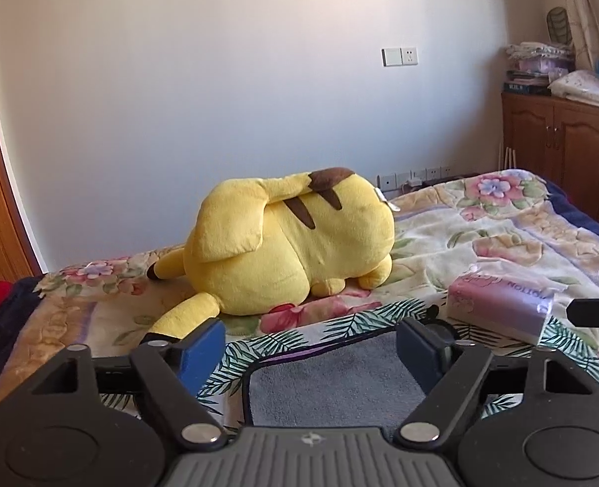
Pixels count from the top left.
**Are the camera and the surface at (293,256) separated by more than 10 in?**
yep

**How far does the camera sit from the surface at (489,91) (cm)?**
159.2 cm

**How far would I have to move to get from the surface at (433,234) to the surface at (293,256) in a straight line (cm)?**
37.0 cm

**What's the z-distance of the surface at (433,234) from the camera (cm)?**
81.0 cm

